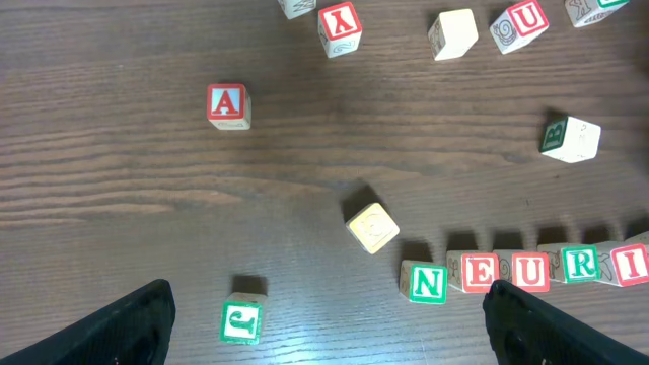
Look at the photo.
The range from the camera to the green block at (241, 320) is 24.8 centimetres.
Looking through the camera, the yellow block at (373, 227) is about 26.0 centimetres away.
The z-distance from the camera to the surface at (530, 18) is 28.6 centimetres.
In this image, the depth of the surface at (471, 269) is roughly 26.1 centimetres.
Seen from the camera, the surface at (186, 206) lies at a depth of 28.5 centimetres.
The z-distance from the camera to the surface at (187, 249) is 28.1 centimetres.
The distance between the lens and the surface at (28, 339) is 26.8 centimetres.
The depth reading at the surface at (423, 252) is 29.1 centimetres.
